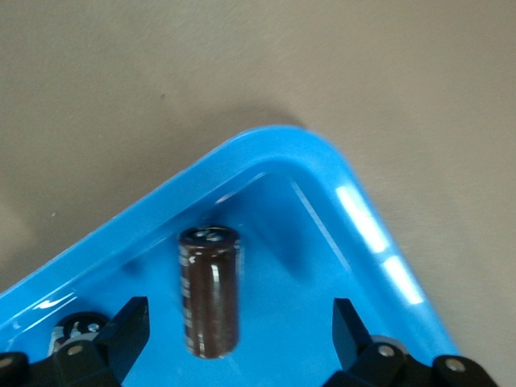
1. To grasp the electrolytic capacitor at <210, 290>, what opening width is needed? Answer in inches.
About 1.0 in.
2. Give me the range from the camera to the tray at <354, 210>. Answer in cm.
About 13.1 cm.
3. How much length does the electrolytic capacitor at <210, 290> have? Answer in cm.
About 6.4 cm.
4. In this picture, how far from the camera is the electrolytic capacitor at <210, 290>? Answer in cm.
About 14.3 cm.
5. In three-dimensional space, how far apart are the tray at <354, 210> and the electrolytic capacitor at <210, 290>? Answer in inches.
About 2.9 in.
